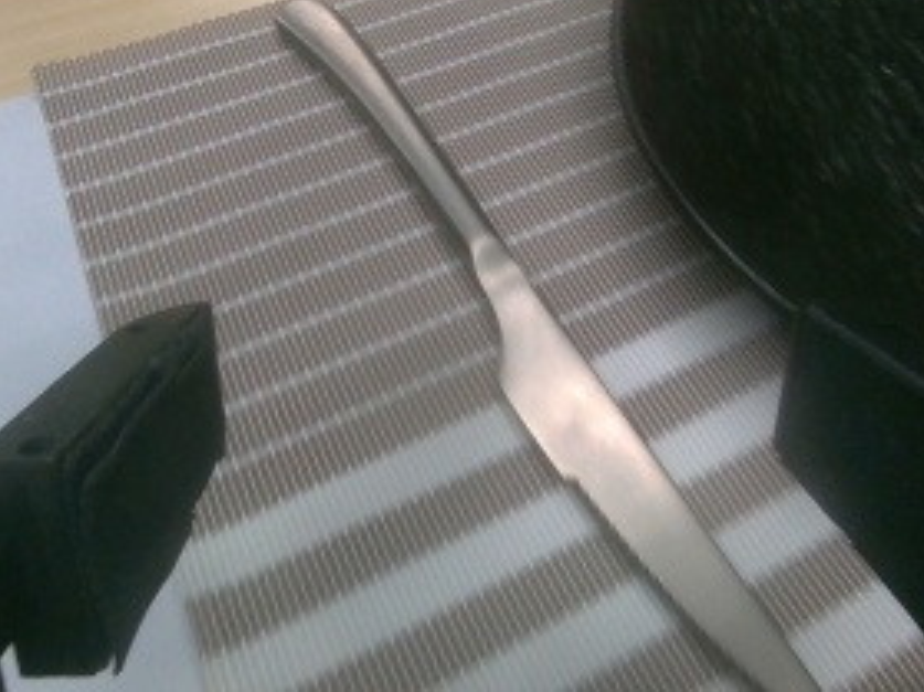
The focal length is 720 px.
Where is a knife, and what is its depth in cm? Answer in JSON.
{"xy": [597, 451], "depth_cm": 15.7}
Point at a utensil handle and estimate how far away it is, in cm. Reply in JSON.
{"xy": [309, 21], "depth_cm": 21.7}
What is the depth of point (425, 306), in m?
0.176
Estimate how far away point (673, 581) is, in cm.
14.6
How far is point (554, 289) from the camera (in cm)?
17.9
